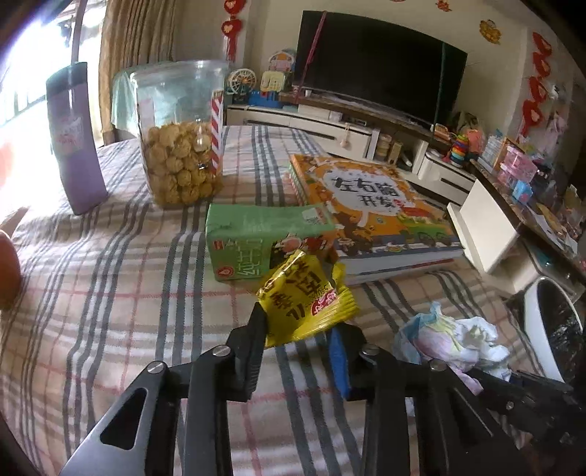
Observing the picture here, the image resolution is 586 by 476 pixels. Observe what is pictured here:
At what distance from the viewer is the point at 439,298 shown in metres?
0.15

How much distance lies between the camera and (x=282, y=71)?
1395 millimetres

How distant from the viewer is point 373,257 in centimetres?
14.9

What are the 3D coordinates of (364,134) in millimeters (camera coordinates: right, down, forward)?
(454, -782, 1316)

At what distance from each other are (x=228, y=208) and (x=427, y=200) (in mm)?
1591

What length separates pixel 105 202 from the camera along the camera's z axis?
0.20 meters

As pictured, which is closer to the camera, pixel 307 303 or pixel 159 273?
pixel 307 303

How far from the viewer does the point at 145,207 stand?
0.20 meters

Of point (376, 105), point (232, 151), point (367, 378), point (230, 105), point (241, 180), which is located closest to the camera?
point (367, 378)

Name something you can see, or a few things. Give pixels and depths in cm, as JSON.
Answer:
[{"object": "yellow wrapper", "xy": [306, 304], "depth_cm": 10.2}, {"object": "plaid tablecloth", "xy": [121, 293], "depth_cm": 12.6}]

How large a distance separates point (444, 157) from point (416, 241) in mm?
1505

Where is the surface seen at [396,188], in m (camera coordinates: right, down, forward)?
(0.114, -0.072, 0.231)

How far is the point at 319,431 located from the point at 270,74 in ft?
6.50

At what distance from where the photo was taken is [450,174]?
1.20m

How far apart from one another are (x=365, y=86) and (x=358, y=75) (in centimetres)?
9.1

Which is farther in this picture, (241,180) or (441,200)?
(441,200)

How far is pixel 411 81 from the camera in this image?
3.403ft

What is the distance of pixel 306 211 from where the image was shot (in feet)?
0.46
